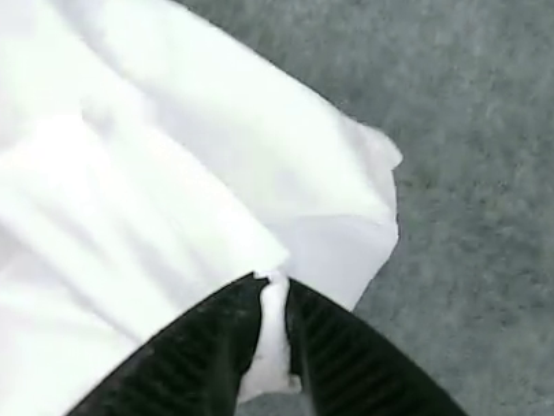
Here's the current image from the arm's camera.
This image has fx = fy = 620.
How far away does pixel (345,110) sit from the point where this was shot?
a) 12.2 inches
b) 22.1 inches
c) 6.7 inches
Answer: a
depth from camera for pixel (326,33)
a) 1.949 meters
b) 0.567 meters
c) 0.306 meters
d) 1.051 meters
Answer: c
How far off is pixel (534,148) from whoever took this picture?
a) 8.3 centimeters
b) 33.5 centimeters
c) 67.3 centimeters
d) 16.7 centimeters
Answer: b
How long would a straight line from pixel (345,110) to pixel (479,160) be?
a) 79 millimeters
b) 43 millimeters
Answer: a
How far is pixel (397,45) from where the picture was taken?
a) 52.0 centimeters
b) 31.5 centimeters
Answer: b
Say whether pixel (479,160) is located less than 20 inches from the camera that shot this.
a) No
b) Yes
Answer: b
